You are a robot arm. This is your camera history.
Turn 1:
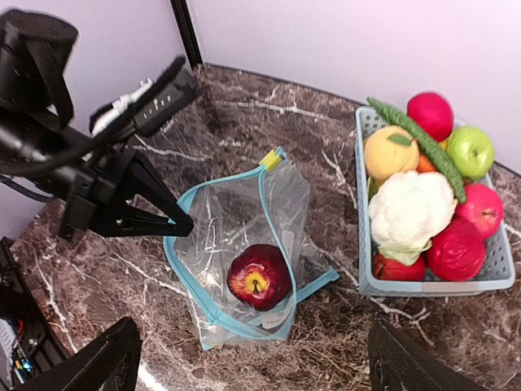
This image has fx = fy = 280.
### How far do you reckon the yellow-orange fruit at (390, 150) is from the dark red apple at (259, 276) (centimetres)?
22.0 centimeters

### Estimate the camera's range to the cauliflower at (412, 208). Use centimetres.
25.0 centimeters

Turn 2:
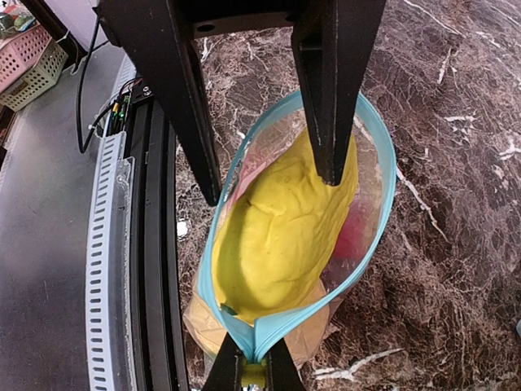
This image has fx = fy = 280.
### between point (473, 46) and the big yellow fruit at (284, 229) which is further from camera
point (473, 46)

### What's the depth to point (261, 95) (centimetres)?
31.3 centimeters

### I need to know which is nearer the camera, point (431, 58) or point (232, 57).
point (431, 58)

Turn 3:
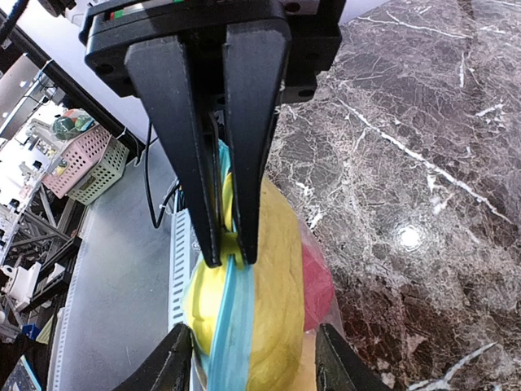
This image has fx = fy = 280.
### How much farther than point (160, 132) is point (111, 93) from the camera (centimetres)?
52.8 centimeters

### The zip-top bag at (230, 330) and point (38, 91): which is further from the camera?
point (38, 91)

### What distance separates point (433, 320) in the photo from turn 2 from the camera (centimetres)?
17.4 centimeters

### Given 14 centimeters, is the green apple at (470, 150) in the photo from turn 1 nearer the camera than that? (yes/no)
no

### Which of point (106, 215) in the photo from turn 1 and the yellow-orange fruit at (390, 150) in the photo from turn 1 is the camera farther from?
the yellow-orange fruit at (390, 150) in the photo from turn 1

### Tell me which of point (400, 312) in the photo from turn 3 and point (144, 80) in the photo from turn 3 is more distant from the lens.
point (400, 312) in the photo from turn 3

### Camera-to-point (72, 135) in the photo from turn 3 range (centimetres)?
62.2 centimeters

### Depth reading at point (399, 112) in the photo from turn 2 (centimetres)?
25.5 centimeters

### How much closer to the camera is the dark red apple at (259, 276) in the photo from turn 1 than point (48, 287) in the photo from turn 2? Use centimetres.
4.9 centimeters

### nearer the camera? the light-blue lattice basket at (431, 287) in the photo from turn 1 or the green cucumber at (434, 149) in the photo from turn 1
the light-blue lattice basket

